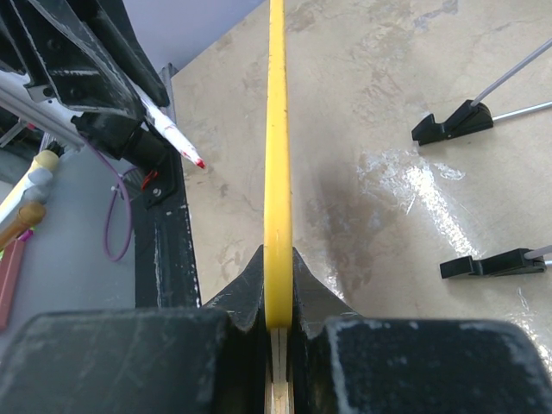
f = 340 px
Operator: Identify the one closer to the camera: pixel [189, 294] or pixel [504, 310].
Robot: Pixel [504, 310].
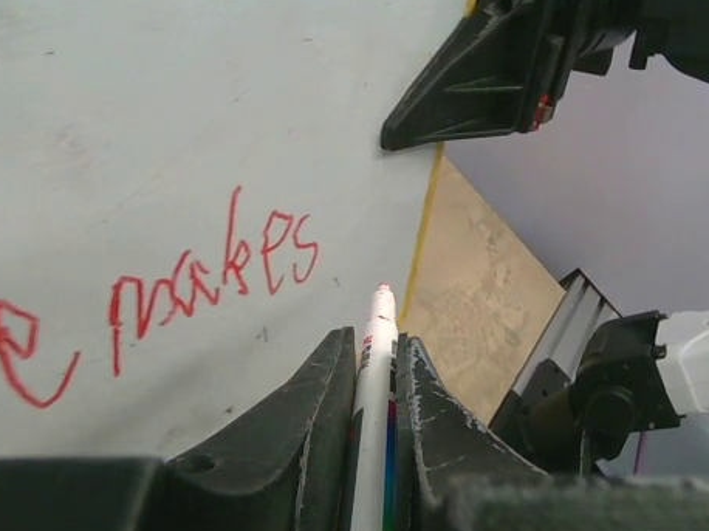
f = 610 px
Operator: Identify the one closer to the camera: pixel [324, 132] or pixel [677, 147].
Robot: Pixel [324, 132].
